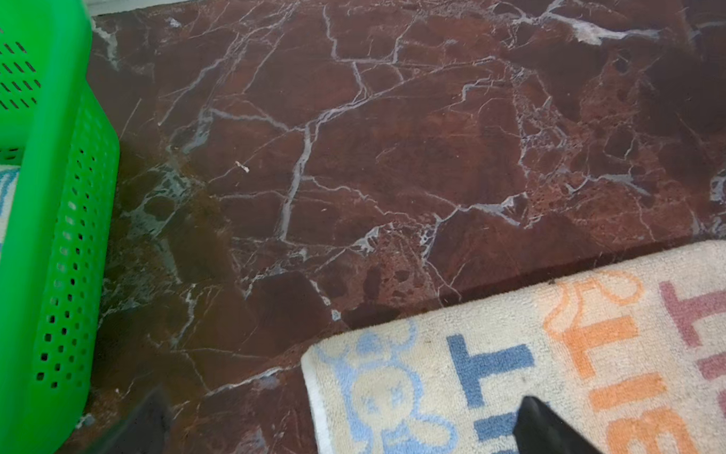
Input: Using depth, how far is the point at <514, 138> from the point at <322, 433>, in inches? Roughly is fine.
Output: My estimate is 8 inches.
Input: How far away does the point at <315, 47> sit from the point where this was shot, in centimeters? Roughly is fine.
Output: Close to 28 centimeters.
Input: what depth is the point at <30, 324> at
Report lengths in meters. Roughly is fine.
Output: 0.12 meters from the camera.
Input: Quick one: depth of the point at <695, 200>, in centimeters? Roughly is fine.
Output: Maybe 25 centimeters.
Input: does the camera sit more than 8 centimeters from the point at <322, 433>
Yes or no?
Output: yes
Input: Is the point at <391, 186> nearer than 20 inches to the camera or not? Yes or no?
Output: yes
